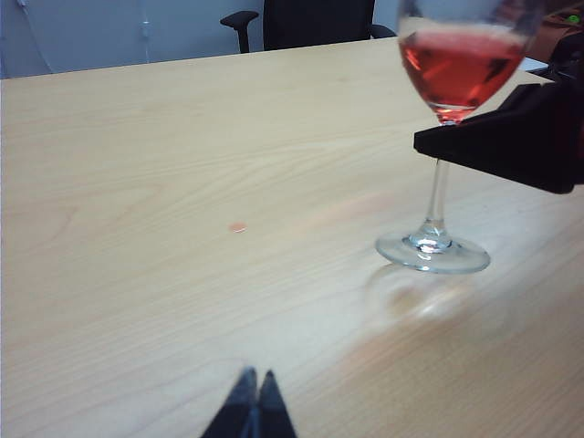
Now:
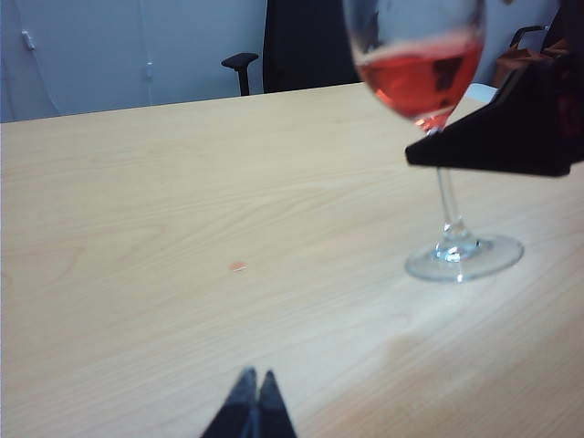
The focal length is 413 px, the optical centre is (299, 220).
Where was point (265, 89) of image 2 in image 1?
[265, 47]
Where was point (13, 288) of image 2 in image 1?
[7, 248]
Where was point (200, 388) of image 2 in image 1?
[199, 349]
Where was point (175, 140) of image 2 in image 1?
[172, 98]
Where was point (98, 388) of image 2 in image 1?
[95, 348]
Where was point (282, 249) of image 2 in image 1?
[283, 211]
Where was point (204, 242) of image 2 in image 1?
[203, 203]
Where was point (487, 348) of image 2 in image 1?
[492, 312]
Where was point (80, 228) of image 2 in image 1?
[75, 187]
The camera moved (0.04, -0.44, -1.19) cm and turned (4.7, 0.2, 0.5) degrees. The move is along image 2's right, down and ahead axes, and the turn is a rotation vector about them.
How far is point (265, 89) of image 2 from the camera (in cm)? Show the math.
Same point in image 1: (265, 47)
Lens distortion: small
With the camera's turn undone = (265, 47) rotated by (-4.7, -0.2, -0.5) degrees = (263, 86)
Disparity in y = 86 - 89 = -3 px, too small to triangulate
Depth ≈ 197.3 cm
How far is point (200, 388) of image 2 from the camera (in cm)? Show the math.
Same point in image 1: (199, 349)
Lens distortion: small
With the camera's turn undone = (199, 349) rotated by (-4.7, -0.2, -0.5) degrees = (196, 388)
Disparity in x = 196 - 200 = -4 px, too small to triangulate
Depth ≈ 25.9 cm
